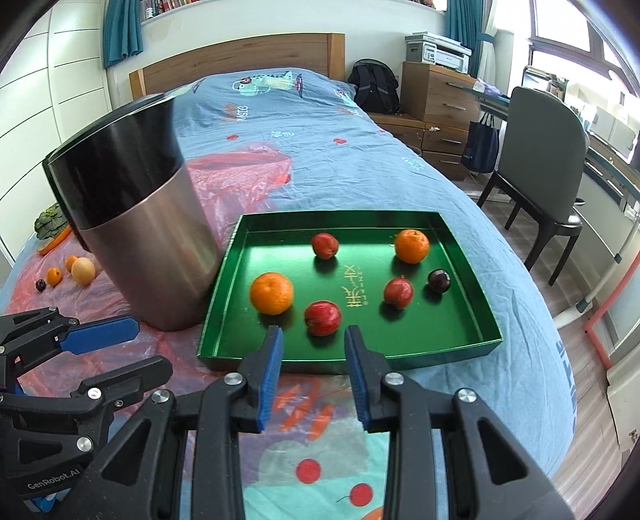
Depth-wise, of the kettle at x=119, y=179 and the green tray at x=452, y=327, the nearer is the kettle.
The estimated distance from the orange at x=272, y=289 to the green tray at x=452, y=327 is 20.1 cm.
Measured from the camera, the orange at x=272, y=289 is 24.1 cm away.
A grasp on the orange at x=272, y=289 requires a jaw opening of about 4.5 cm.
